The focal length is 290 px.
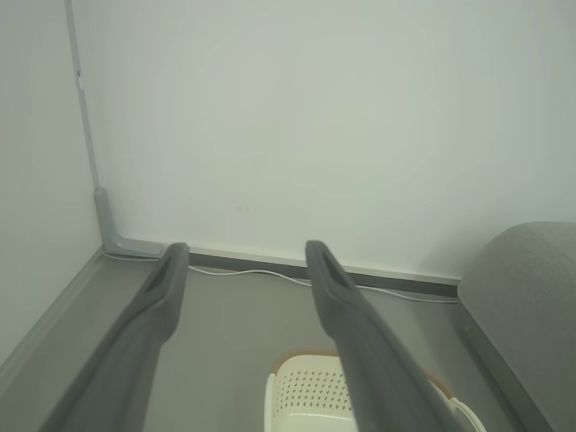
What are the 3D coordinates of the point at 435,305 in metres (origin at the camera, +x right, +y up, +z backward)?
(0.428, -0.262, -0.880)

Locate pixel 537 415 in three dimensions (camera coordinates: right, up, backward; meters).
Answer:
(0.430, -0.342, -0.503)

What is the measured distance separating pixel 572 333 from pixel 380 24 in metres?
0.629

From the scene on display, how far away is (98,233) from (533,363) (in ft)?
3.232

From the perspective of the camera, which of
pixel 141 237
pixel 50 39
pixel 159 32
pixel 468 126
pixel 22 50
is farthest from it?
pixel 141 237

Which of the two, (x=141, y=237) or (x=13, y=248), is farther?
(x=141, y=237)

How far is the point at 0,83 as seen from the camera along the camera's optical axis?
392mm

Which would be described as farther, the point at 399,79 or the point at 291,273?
the point at 291,273

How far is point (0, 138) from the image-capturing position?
0.405m

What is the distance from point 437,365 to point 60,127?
0.971m

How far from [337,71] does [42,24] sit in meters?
0.558

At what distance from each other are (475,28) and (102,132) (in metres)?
0.821

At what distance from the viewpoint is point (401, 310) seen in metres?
0.836

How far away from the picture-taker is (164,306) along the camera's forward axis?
0.076m

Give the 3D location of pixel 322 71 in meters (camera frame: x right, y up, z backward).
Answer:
(0.072, 0.300, -0.627)

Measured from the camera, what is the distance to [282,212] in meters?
0.784

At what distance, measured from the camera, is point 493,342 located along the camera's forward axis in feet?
2.028

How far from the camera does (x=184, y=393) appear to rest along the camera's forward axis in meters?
0.519

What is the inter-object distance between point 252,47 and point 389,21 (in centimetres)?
26.9

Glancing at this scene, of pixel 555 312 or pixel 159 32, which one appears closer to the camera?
pixel 555 312

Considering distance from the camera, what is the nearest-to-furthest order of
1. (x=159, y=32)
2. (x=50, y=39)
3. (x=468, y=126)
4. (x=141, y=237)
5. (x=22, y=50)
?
(x=22, y=50) < (x=50, y=39) < (x=159, y=32) < (x=468, y=126) < (x=141, y=237)

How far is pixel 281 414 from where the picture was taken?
0.502 m

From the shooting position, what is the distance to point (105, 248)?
760 millimetres
